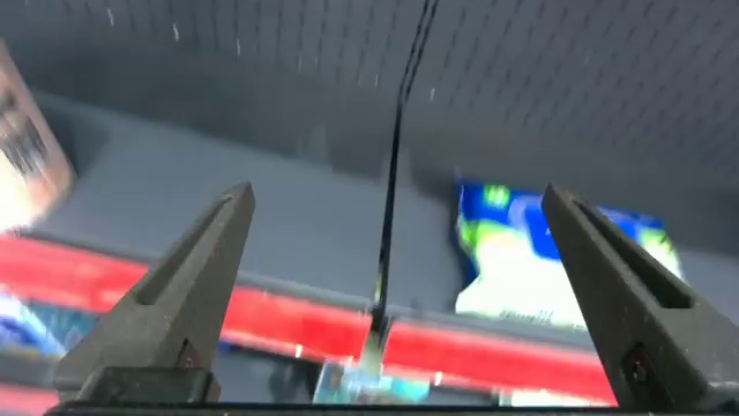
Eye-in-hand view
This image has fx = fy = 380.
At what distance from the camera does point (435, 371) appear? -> Estimated at 28.6 cm.
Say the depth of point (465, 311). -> Maybe 28.9 cm.
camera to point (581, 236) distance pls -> 10.3 cm from the camera.
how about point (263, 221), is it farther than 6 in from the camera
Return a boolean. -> True
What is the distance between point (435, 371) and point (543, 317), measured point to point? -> approx 9.0 cm
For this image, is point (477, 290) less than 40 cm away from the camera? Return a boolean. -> True
